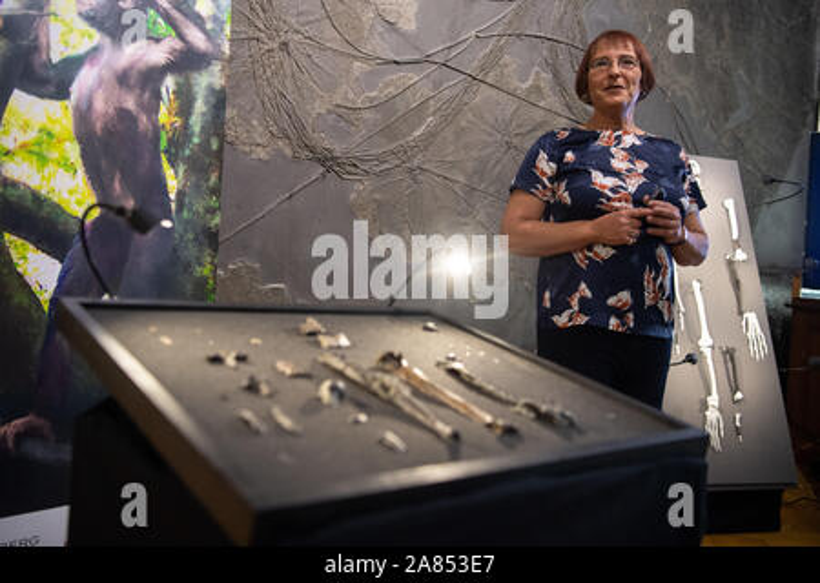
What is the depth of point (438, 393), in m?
1.095
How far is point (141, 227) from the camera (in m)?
1.198
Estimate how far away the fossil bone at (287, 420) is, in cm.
88.0
